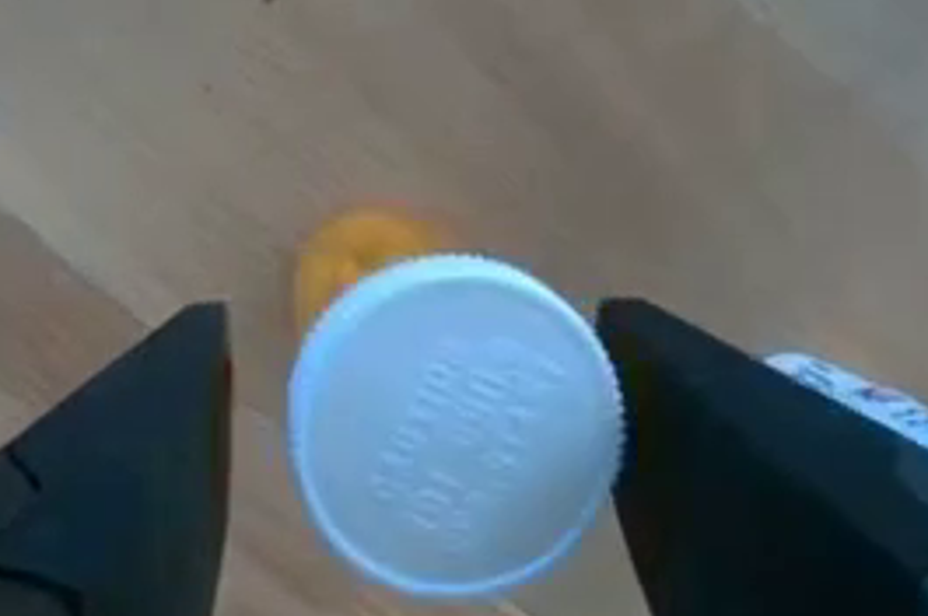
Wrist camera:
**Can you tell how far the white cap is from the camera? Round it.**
3 inches

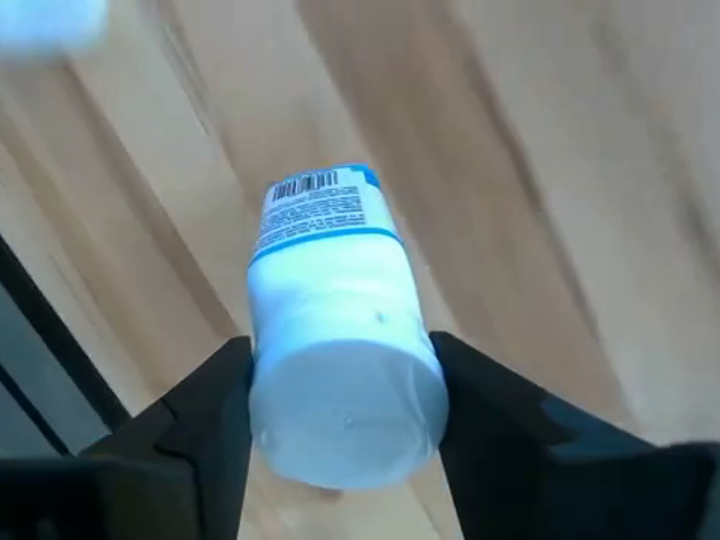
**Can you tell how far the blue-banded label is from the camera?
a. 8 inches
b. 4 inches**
b.

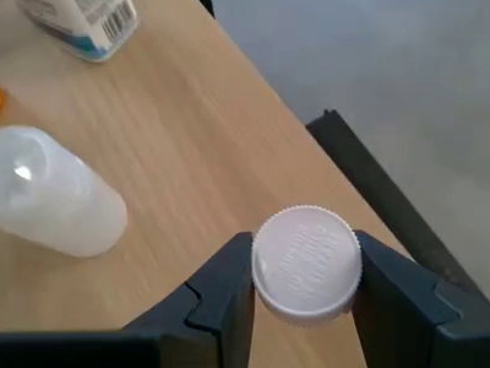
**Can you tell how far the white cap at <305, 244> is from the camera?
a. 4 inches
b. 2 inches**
a.

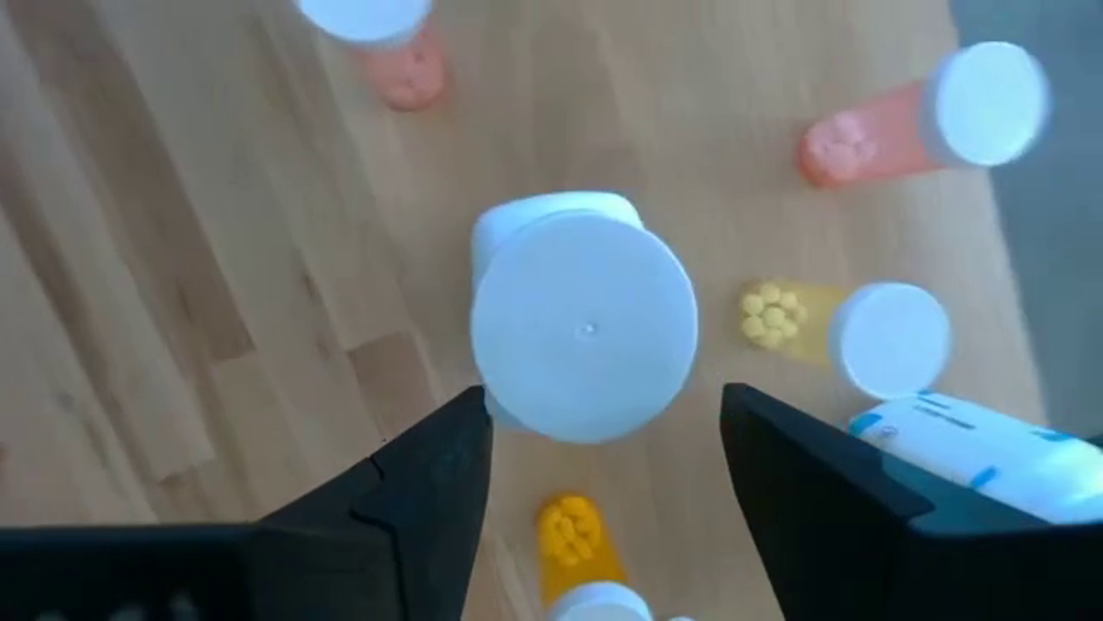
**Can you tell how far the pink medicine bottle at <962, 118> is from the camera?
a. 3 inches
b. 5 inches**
b.

